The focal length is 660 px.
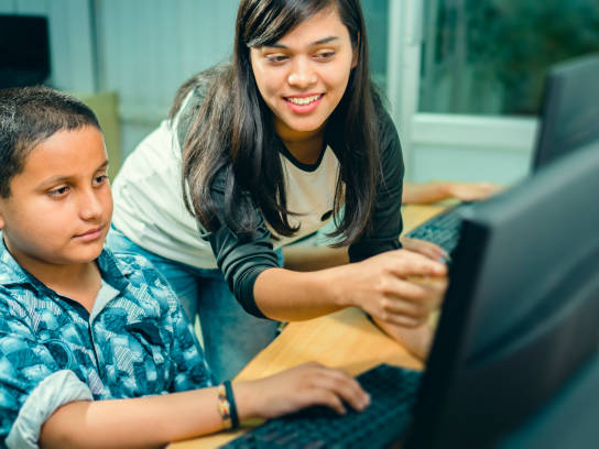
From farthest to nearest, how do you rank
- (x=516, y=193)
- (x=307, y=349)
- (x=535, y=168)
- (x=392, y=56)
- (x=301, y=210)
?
(x=392, y=56) → (x=301, y=210) → (x=307, y=349) → (x=535, y=168) → (x=516, y=193)

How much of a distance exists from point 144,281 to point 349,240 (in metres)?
0.34

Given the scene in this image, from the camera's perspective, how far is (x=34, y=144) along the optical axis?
90cm

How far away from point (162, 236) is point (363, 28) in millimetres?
554

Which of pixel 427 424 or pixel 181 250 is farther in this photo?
pixel 181 250

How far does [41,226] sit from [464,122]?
1973mm

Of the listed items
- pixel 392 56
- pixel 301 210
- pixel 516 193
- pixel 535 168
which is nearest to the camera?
pixel 516 193

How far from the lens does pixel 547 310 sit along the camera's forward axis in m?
0.43

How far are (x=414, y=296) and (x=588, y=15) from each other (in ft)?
6.57

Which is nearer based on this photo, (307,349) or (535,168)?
(535,168)

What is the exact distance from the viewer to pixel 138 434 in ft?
2.53

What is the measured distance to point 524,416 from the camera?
1.46 feet

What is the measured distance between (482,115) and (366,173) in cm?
165

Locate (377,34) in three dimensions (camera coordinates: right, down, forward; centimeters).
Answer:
(30, -73, 254)

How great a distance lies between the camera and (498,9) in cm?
256

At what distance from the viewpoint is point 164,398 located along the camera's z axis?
0.80m

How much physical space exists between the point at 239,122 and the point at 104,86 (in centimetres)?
218

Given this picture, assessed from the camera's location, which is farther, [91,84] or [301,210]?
[91,84]

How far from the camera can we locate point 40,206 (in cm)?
90

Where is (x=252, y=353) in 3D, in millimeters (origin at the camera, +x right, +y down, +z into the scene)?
(-103, 284, 1448)

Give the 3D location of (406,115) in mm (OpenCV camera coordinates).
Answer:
(426, -435, 2620)

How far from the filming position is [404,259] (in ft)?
2.38

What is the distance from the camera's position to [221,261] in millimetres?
988
